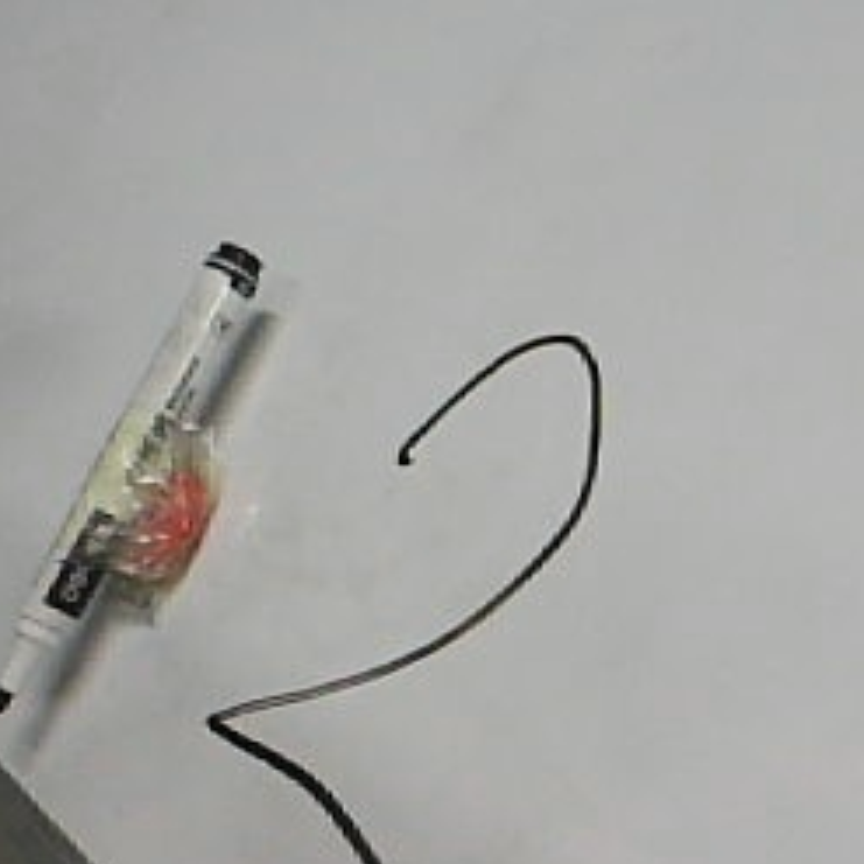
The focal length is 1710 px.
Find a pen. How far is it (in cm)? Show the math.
Location: (131, 526)
Edges: (92, 467), (203, 525)
Span in pixels = √((203 - 92)² + (525 - 467)²) = 125 px
Real span ≈ 3.2 cm
Distance from the camera = focal length · real span / span in pixels = 1710 · 3.2 / 125 = 43.8 cm
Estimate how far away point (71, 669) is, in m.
0.459
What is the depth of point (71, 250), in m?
0.555
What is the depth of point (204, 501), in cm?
45.0
